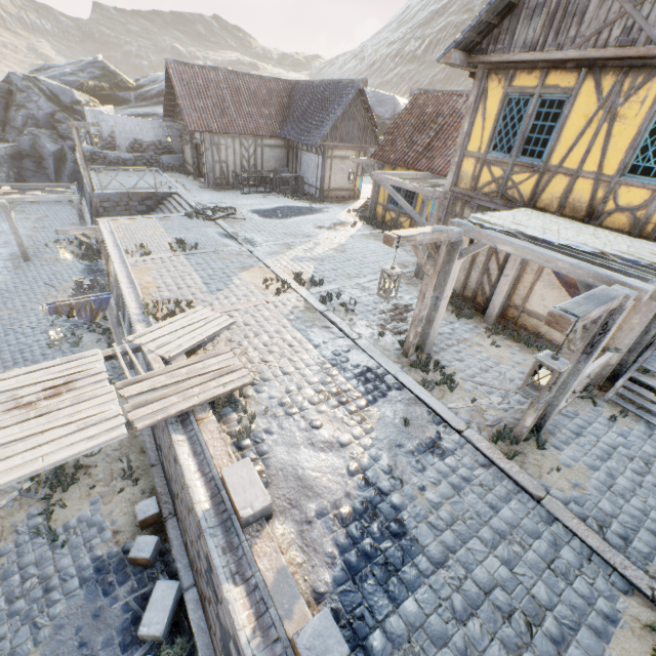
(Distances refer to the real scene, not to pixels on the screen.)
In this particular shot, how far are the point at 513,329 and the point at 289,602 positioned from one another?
8.38 metres

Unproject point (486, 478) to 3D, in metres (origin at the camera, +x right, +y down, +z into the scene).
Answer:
(2.50, 2.37, 5.17)

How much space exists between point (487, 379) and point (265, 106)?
2134cm

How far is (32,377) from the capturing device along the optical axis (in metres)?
5.62

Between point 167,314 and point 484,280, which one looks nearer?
point 167,314

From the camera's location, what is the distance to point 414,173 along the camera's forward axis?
41.3ft

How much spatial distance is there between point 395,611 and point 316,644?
106 cm

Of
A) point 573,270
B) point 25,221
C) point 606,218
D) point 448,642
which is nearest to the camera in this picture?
point 448,642

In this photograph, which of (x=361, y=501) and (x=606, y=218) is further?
(x=606, y=218)

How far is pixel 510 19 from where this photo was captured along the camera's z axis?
7.22 m

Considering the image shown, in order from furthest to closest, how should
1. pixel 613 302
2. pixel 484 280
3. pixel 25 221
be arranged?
pixel 25 221 > pixel 484 280 > pixel 613 302

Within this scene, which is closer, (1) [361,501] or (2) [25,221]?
(1) [361,501]

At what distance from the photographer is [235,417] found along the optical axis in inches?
223

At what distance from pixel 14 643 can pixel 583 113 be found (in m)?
14.3

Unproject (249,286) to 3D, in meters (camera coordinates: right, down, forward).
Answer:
(-2.33, -1.23, 9.74)

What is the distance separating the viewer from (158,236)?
40.9 ft

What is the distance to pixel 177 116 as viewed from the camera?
20.9 metres

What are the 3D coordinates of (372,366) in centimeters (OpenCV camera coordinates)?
(98, 84, 720)

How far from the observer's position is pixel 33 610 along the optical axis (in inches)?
228

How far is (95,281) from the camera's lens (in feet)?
44.9

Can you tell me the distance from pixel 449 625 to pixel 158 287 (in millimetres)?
9314

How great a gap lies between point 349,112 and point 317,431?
18399mm

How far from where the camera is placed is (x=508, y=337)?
28.9ft
